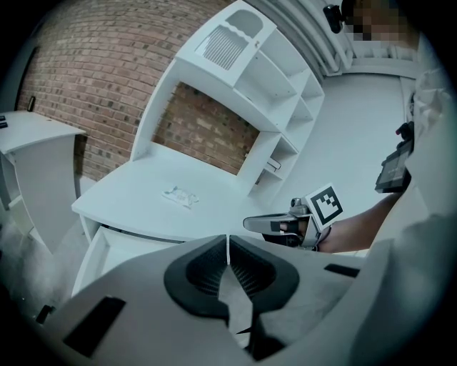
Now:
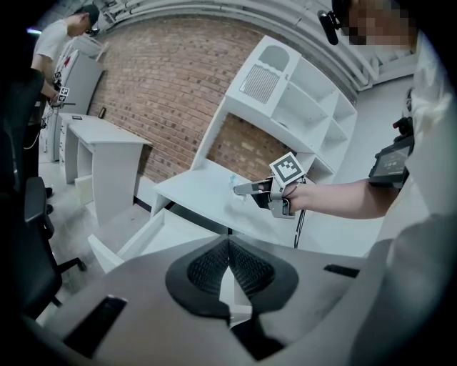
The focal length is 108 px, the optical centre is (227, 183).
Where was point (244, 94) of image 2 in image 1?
[202, 56]
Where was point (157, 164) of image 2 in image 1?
[95, 157]
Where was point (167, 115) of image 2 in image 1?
[103, 92]
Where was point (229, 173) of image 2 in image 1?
[184, 158]
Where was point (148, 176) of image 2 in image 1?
[87, 176]
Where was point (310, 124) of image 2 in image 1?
[275, 100]
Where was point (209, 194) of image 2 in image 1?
[156, 194]
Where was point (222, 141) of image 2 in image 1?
[172, 118]
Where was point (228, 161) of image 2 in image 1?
[181, 142]
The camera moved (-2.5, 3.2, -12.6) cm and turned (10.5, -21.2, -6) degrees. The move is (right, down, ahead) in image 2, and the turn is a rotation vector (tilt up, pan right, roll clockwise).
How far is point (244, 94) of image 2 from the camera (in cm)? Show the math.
In image 1: (202, 56)
Lens distortion: too large to triangulate
Estimated depth ≈ 53.0 cm
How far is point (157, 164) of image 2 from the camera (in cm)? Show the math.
In image 1: (95, 157)
Lens distortion: too large to triangulate
Estimated depth ≈ 98.0 cm
